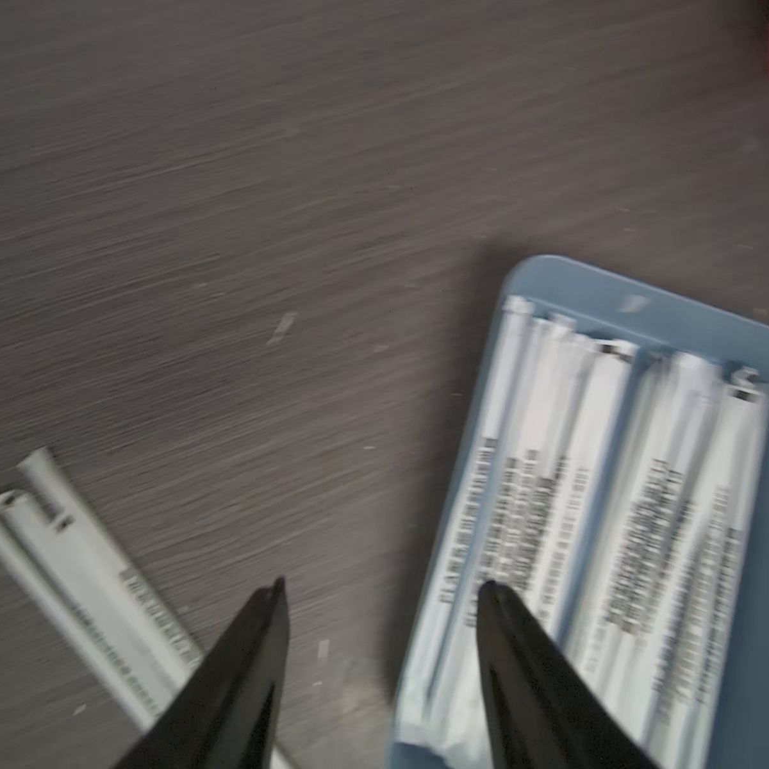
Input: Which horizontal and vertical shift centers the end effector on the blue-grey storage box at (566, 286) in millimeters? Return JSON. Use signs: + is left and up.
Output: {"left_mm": -109, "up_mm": 19}
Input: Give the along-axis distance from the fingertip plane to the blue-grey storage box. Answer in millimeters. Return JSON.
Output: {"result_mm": 174}
